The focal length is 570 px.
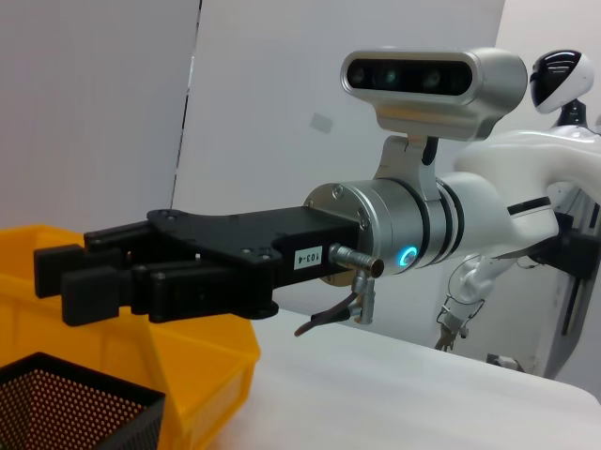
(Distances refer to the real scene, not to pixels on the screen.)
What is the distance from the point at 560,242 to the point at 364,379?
4.924 ft

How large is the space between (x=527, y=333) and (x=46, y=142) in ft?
7.611

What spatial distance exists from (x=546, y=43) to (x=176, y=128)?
207.4cm

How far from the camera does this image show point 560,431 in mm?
563

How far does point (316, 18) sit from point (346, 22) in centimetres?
4.0

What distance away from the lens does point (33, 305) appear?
1.144 ft

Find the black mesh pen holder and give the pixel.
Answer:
[74, 412]

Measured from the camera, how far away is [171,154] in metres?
0.829

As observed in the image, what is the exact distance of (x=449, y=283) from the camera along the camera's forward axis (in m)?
2.022

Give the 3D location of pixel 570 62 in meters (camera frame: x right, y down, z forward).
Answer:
(0.899, -0.541, 1.882)

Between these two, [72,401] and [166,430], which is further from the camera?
[166,430]

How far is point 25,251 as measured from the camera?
1.596 feet

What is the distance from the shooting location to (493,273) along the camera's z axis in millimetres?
1851

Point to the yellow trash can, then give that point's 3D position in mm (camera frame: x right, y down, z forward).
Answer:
(217, 347), at (-62, 96, 459)

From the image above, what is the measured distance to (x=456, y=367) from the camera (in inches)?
27.05

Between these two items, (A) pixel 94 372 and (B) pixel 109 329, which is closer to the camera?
(A) pixel 94 372

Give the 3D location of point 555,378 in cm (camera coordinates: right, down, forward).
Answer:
(88.1, 51.0, 195.2)

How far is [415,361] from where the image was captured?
68.5 centimetres

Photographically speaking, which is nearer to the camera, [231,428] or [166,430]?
[166,430]
